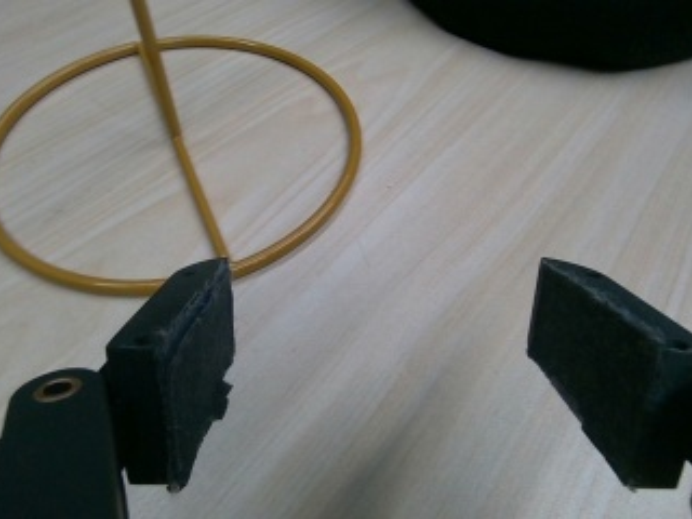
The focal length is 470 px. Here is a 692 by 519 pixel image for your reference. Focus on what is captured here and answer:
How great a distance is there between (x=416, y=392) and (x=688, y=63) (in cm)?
25.2

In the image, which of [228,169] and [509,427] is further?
[228,169]

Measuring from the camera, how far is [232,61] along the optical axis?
24.3cm

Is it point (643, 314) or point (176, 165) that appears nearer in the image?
point (643, 314)

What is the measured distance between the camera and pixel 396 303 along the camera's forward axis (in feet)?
0.54

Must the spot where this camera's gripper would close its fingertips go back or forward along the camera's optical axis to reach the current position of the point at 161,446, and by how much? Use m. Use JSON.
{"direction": "back", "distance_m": 0.045}

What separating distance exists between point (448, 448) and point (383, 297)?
54 mm

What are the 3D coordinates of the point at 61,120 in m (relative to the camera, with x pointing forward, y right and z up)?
(0.212, -0.130, 0.064)

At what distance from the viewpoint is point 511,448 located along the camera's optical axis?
5.43 inches

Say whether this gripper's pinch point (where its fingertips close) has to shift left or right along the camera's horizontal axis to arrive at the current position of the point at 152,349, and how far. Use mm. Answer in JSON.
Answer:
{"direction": "left", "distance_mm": 36}

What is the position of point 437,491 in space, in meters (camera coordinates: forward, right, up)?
(0.131, 0.026, -0.065)

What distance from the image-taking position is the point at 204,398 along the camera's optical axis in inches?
3.18

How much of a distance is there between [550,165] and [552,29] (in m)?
0.08

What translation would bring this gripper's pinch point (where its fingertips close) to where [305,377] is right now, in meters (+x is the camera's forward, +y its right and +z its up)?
(0.035, -0.021, -0.030)

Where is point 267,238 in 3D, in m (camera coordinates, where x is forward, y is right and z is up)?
(0.179, -0.030, 0.008)

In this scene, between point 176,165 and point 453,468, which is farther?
point 176,165

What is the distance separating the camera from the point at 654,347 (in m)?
0.07

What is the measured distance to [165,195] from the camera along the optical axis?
18.9cm

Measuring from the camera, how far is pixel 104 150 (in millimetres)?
202

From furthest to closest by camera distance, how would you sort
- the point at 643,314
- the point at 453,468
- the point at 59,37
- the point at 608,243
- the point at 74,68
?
1. the point at 59,37
2. the point at 74,68
3. the point at 608,243
4. the point at 453,468
5. the point at 643,314

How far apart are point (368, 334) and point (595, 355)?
8.5cm

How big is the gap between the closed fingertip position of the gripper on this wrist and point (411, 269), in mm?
62

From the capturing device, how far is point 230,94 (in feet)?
0.75

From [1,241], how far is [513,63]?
252 mm

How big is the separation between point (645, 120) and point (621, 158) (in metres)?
0.04

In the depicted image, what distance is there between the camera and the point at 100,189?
0.19 meters

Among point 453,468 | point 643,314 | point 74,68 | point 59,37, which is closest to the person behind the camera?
point 643,314
